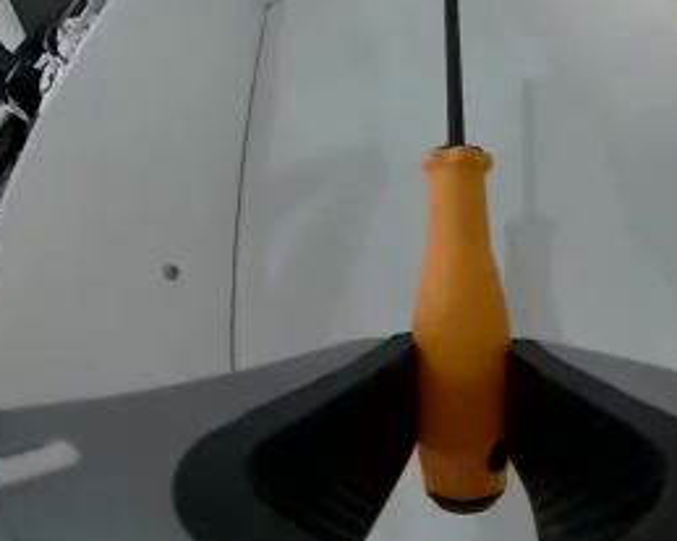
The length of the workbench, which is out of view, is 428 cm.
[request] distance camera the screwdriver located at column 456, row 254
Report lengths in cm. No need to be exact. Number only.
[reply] 10
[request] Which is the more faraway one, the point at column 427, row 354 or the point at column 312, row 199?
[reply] point at column 312, row 199
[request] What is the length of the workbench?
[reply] 428 cm
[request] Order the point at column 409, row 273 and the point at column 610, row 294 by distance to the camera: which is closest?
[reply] point at column 610, row 294
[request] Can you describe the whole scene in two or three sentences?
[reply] A gripper with two dark fingers holds an orange-handled screwdriver with its dark shaft pointing toward the top of the photo. Behind it is a plain pale surface with a thin dark seam and a small round dark spot, and soft shadows fall across it. Some dark and white clutter shows in the top left corner.
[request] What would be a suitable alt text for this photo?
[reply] A gripper holding a tool with an orange handle in front of a pale surface.
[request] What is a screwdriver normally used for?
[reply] It is used for tightening or loosening screws.
